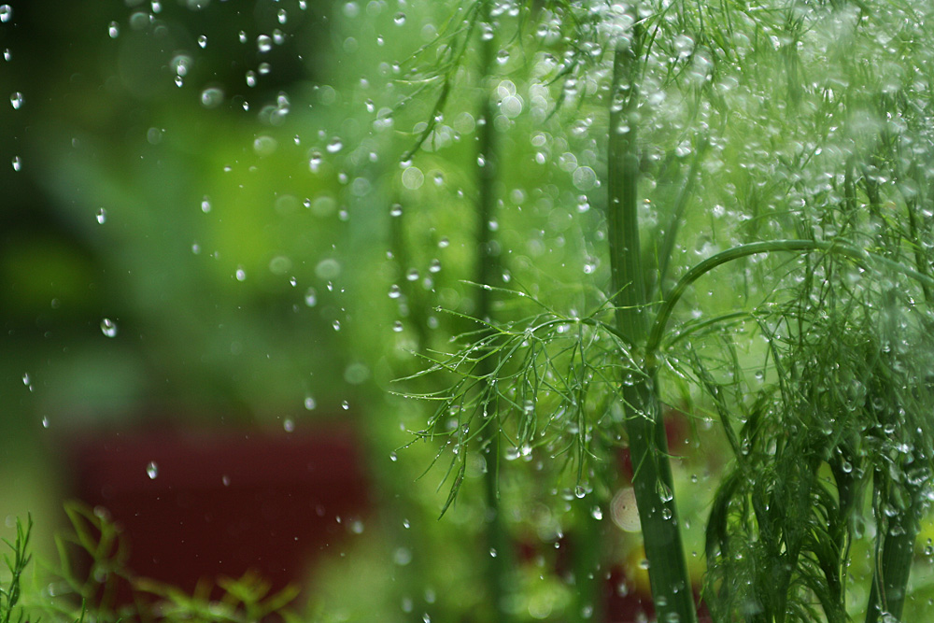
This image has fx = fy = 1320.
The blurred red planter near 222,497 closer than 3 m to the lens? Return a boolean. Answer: True
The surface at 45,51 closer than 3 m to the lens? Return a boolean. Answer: True
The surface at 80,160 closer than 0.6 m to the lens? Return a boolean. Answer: False
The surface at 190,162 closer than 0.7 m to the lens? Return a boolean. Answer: False
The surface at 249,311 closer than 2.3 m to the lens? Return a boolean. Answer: True
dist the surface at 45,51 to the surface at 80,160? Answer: Estimated: 0.14 m.
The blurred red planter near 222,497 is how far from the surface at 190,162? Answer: Roughly 0.48 m.
